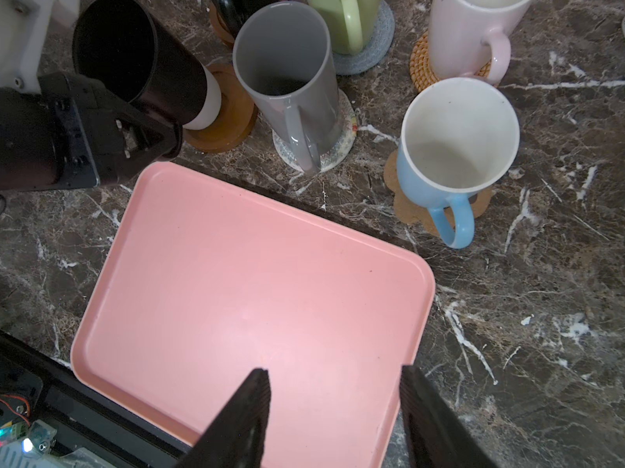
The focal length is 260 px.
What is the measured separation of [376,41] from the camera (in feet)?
1.036

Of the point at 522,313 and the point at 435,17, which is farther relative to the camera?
the point at 522,313

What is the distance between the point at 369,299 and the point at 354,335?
0.040m

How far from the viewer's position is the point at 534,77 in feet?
0.913

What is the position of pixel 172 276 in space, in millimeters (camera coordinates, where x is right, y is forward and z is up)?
(-172, 342, -49)

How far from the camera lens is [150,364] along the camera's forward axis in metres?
0.335

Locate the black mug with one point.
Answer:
(135, 61)

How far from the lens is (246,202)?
331 millimetres

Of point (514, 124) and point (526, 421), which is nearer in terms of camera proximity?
point (514, 124)

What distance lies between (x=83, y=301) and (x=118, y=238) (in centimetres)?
9.4

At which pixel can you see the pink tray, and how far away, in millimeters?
[245, 284], 321 millimeters

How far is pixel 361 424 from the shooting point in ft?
0.903

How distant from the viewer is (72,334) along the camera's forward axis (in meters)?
0.365

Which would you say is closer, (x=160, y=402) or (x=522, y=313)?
(x=522, y=313)

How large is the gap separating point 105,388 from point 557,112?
60.4 cm

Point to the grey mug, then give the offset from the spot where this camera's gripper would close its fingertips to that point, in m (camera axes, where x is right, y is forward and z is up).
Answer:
(285, 80), offset (-0.037, 0.195, 0.207)

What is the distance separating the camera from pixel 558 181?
26.2cm

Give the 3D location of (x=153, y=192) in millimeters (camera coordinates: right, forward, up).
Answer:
(-204, 360, 50)

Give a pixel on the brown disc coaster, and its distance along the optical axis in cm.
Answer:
(229, 122), 34.3 cm

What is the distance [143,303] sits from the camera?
34.6cm

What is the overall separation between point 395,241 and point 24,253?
499 mm
